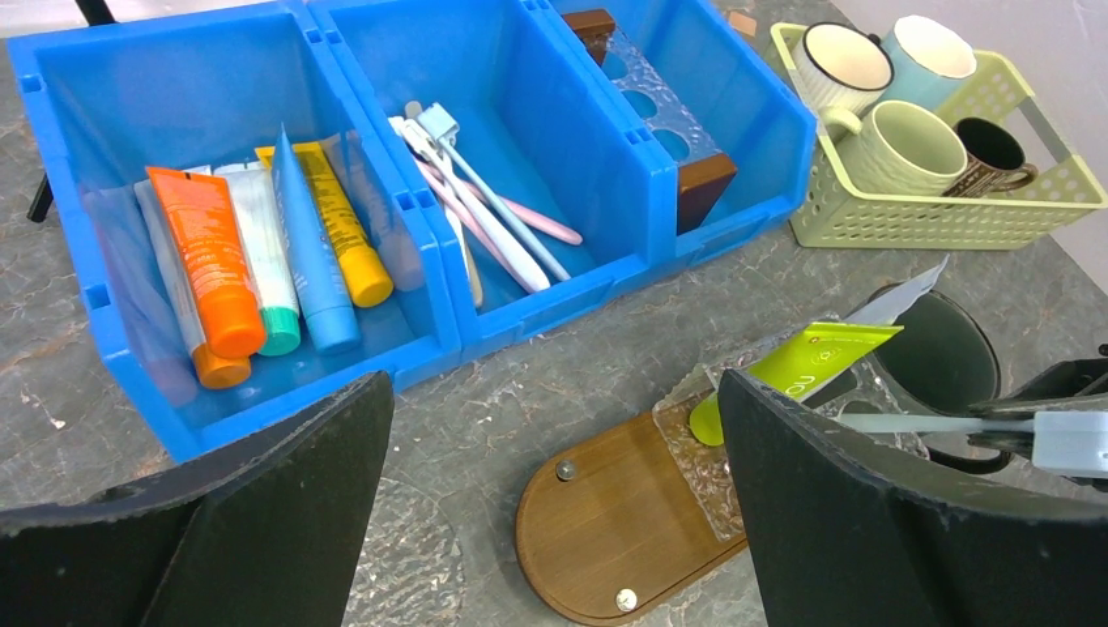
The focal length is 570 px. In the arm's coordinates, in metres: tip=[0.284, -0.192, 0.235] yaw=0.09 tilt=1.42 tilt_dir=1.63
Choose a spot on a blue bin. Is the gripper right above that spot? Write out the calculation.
Blue bin: at (171, 92)
Where the gripper would land: (479, 533)
Error right in the image ≈ -0.212 m
Error up in the image ≈ 0.232 m
Image right, in the arm's axes = (cos(yaw), sin(yaw)) = (cos(0.09), sin(0.09)) = (0.996, 0.090)
Image up, in the arm's axes = (-sin(yaw), cos(yaw)) = (-0.090, 0.996)
Move = error right × image right + error up × image up = -0.212 × (0.996, 0.090) + 0.232 × (-0.090, 0.996) = (-0.232, 0.212) m
Goal = tip + move = (0.284, -0.192) + (-0.232, 0.212) = (0.052, 0.020) m
Distance to move = √((-0.232)² + 0.212²) = 0.314 m
Lined up (within 0.02 m)? 0.314 ≥ 0.02, so no
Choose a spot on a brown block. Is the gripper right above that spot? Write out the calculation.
Brown block: at (706, 176)
Where the gripper would land: (479, 533)
Error right in the image ≈ 0.139 m
Error up in the image ≈ 0.233 m
Image right, in the arm's axes = (cos(yaw), sin(yaw)) = (cos(0.09), sin(0.09)) = (0.996, 0.090)
Image up, in the arm's axes = (-sin(yaw), cos(yaw)) = (-0.090, 0.996)
Move = error right × image right + error up × image up = 0.139 × (0.996, 0.090) + 0.233 × (-0.090, 0.996) = (0.117, 0.245) m
Goal = tip + move = (0.284, -0.192) + (0.117, 0.245) = (0.401, 0.053) m
Distance to move = √(0.117² + 0.245²) = 0.272 m
Lined up (within 0.02 m)? 0.272 ≥ 0.02, so no
